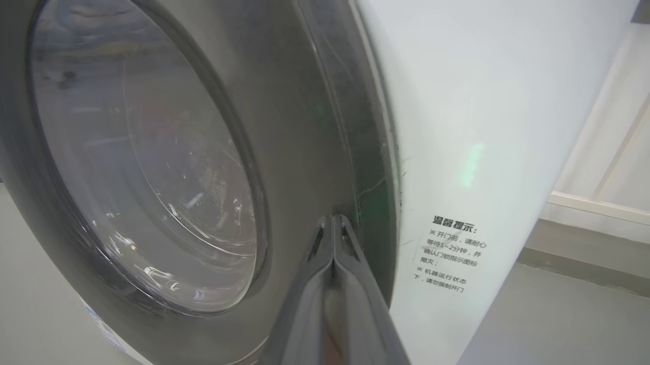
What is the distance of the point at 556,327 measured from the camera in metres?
0.615

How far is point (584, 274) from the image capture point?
77.8 cm

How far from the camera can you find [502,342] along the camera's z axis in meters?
0.582

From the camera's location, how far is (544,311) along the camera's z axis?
660mm

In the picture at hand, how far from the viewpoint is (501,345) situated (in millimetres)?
576

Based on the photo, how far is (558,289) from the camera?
2.392ft
